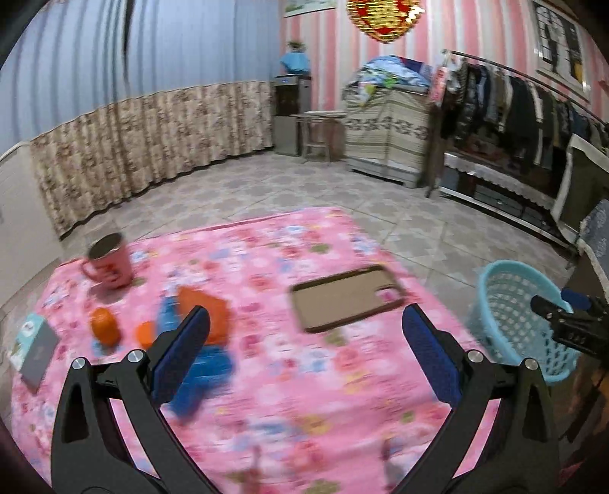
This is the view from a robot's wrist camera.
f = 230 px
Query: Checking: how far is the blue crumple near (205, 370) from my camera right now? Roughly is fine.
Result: 18 cm
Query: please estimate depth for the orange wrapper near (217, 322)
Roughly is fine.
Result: 23 cm
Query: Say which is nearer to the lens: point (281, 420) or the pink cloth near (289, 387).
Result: point (281, 420)
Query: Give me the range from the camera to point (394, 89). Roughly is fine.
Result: 154 cm
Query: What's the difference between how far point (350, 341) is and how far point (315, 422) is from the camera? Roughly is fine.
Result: 8 cm
